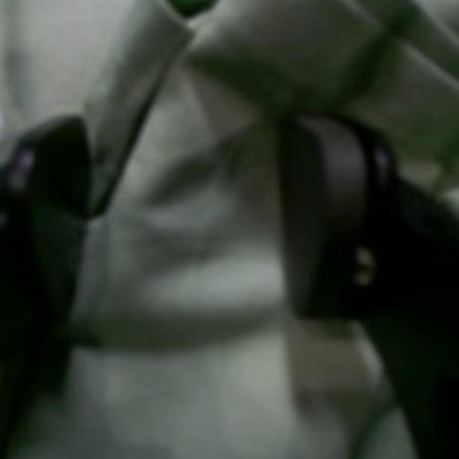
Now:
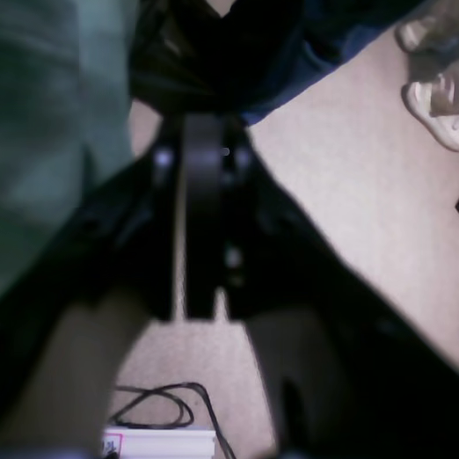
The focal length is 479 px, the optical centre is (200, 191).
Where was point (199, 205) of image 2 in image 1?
moved
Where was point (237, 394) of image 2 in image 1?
hidden
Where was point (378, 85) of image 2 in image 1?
out of view
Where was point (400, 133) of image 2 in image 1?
out of view
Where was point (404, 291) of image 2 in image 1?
out of view
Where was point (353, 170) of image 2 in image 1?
out of view
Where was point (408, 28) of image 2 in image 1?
out of view
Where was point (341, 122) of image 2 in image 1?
out of view
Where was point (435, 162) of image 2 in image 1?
out of view
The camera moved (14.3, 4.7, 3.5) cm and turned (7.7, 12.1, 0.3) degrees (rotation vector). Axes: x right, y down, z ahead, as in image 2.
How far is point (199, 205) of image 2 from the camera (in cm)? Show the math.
In image 1: it moved, so can't triangulate
Depth by eye: about 9.8 cm
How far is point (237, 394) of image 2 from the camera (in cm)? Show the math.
In image 1: hidden, so can't triangulate
Depth by eye: about 101.9 cm
